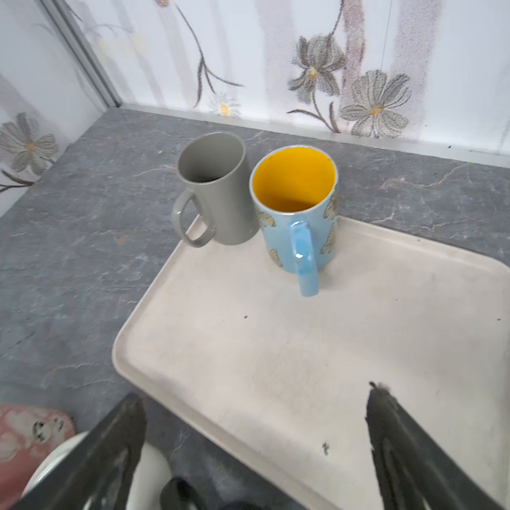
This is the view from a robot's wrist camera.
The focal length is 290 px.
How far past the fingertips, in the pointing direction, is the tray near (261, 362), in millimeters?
The tray near (261, 362): 158 mm.

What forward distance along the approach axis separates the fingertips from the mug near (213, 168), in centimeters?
Roughly 30.0 cm.

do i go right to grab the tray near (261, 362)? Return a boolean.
true

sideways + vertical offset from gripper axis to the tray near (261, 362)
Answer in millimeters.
The gripper should go 11 mm right and 153 mm down.

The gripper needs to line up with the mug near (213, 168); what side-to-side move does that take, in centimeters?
4.6 cm left, more or less.

